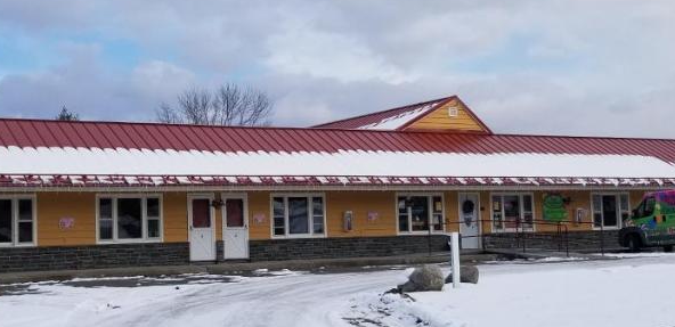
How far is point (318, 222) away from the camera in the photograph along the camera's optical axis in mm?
31662

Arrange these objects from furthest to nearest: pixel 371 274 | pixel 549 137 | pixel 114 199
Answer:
pixel 549 137, pixel 114 199, pixel 371 274

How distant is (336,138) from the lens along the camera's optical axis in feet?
113

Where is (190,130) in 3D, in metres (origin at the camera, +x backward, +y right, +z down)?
(-32.08, -5.02, -1.13)

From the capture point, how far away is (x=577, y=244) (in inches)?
1435

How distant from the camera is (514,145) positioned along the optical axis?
127 ft

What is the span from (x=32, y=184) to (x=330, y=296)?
11.7 metres

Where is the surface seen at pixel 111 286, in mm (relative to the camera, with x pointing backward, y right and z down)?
(-21439, -5199, 2826)

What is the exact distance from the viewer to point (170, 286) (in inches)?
829

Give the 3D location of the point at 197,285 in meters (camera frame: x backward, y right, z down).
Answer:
(-21.27, -3.18, 2.77)

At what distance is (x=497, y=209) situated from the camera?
3562 cm

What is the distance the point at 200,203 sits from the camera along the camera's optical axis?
29.8m

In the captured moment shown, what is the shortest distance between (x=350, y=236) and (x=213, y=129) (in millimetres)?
6032

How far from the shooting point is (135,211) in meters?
28.7

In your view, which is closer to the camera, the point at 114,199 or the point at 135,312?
the point at 135,312

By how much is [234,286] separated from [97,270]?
7701 mm

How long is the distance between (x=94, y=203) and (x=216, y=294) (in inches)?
424

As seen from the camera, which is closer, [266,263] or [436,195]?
[266,263]

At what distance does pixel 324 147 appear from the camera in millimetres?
33444

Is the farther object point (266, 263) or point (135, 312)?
point (266, 263)

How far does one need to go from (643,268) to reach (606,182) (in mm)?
18525

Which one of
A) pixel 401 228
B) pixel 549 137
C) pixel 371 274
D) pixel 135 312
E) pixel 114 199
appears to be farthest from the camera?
pixel 549 137

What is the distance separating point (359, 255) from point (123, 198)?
829cm
